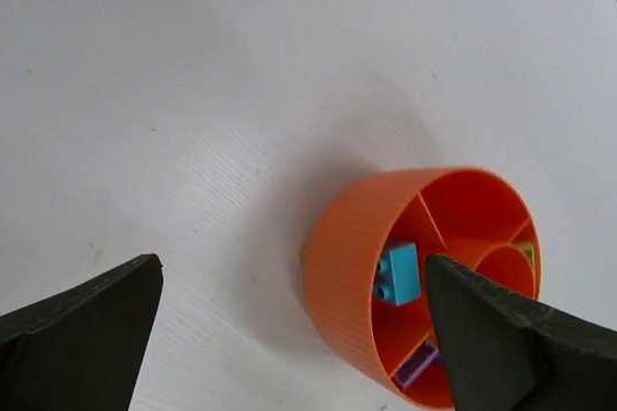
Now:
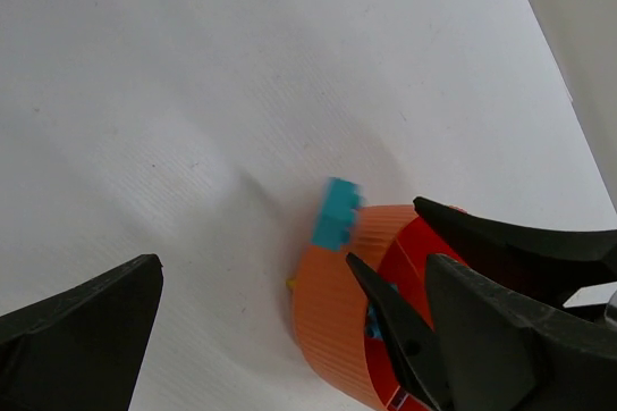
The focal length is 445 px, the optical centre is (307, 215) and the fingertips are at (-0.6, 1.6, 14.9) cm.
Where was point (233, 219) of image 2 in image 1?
[243, 186]
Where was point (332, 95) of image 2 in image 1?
[352, 53]
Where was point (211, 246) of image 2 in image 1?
[220, 216]
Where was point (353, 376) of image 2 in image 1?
[362, 352]
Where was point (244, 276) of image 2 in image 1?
[254, 246]
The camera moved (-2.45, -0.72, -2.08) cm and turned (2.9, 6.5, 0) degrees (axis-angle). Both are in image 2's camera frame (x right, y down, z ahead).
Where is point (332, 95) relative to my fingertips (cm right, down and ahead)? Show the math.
In image 1: (352, 53)
Lens distortion: small
Without the rotation = (352, 53) rotated by (-2.9, -6.5, 0) degrees = (301, 79)
Disparity in x = 301 − 332 = -31 px
Pixels from centre = 301 − 307 = -6 px
Depth = (focal length × move right − pixels from centre × move ahead) ÷ disparity = (445 × (-2.45) − (-6) × (-2.08)) ÷ (-31) = (-1090.25 − 12.48) ÷ (-31) = -1102.73 ÷ (-31) = 35.6 cm
Right of the camera = (x − centre x) × depth ÷ focal length = (332 − 307) × 35.6 ÷ 445 = 2.0 cm
Down from the camera = (y − centre y) × depth ÷ focal length = (95 − 215) × 35.6 ÷ 445 = -9.6 cm
Offset = (right, down, depth) − fingertips = (2.0, -9.6, 35.6) − (-0.6, 1.6, 14.9) = (2.6, -11.2, 20.7) cm
Between the fingers? no
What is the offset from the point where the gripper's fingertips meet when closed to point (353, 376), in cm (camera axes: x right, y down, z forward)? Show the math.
In image 1: (362, 352)
Lens distortion: small
Without the rotation = (362, 352) rotated by (-2.9, -6.5, 0) degrees = (312, 376)
Disparity in x = 312 − 353 = -41 px
Pixels from centre = 312 − 307 = 5 px
Depth = (focal length × move right − pixels from centre × move ahead) ÷ disparity = (445 × (-2.45) − 5 × (-2.08)) ÷ (-41) = (-1090.25 − (-10.4)) ÷ (-41) = -1079.85 ÷ (-41) = 26.3 cm
Right of the camera = (x − centre x) × depth ÷ focal length = (353 − 307) × 26.3 ÷ 445 = 2.7 cm
Down from the camera = (y − centre y) × depth ÷ focal length = (376 − 215) × 26.3 ÷ 445 = 9.5 cm
Offset = (right, down, depth) − fingertips = (2.7, 9.5, 26.3) − (-0.6, 1.6, 14.9) = (3.3, 7.9, 11.4) cm
Between the fingers? no
